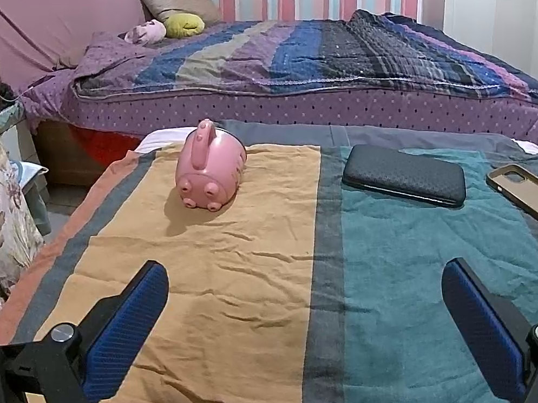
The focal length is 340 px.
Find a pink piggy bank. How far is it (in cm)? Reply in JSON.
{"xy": [211, 161], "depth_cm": 34.1}
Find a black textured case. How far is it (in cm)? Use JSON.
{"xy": [388, 171], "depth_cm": 40.1}
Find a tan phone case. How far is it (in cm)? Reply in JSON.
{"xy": [524, 188], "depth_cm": 38.3}
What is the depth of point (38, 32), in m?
1.15
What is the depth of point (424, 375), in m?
0.19
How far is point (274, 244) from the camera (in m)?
0.32
